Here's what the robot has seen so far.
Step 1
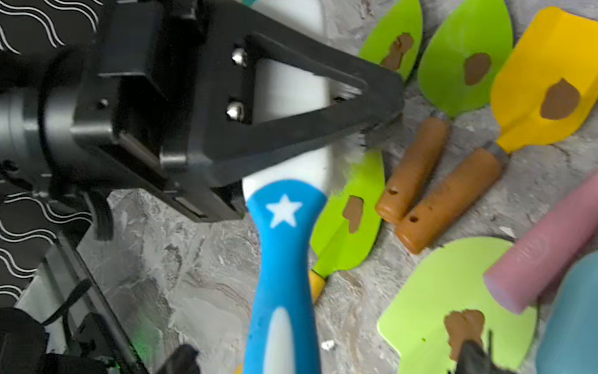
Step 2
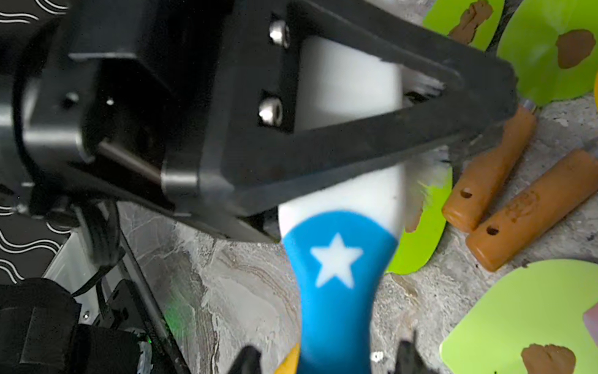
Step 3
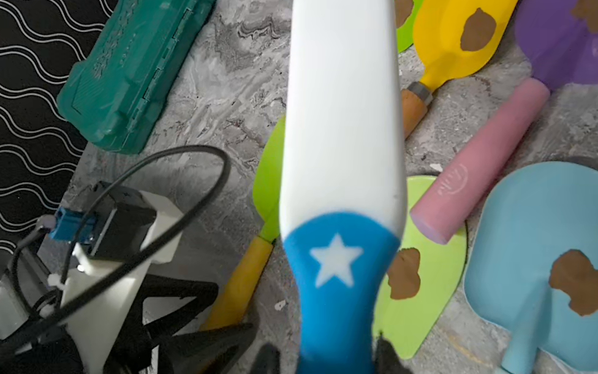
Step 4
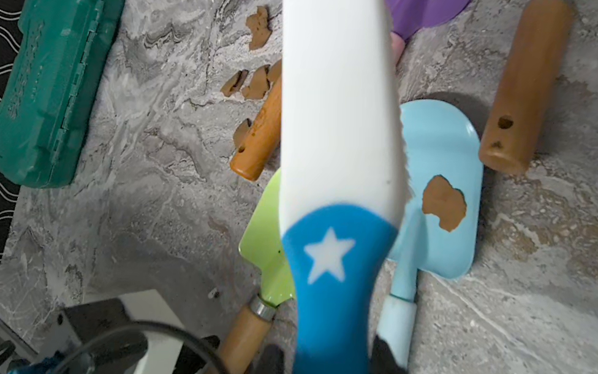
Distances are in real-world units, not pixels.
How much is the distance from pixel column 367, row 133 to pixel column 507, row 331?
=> Approx. 146mm.
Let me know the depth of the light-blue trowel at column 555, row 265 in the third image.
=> Approx. 205mm.
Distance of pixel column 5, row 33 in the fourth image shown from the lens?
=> Approx. 619mm.
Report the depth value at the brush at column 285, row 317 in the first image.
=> Approx. 120mm.
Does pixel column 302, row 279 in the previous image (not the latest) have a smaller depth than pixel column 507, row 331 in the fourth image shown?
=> Yes.
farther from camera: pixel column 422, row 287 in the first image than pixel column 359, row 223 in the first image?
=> No.
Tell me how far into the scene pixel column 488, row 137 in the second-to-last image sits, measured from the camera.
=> Approx. 221mm.
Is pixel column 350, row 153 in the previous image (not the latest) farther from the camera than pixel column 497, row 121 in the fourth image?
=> No.
